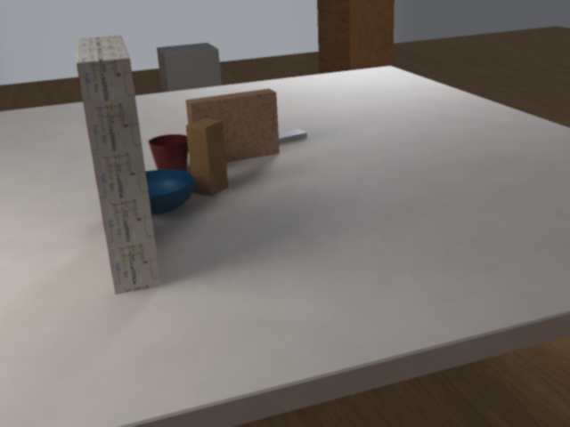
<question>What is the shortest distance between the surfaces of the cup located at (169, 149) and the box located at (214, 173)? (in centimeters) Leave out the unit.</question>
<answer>5.4</answer>
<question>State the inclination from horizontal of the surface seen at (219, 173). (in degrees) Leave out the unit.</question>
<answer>90</answer>
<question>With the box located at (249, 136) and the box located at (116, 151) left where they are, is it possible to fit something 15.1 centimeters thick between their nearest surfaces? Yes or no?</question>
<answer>yes</answer>
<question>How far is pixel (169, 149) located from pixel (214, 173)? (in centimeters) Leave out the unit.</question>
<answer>10.4</answer>
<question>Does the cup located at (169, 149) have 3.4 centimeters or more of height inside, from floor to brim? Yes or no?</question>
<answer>yes</answer>
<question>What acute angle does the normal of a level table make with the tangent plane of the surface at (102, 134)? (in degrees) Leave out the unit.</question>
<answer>0</answer>
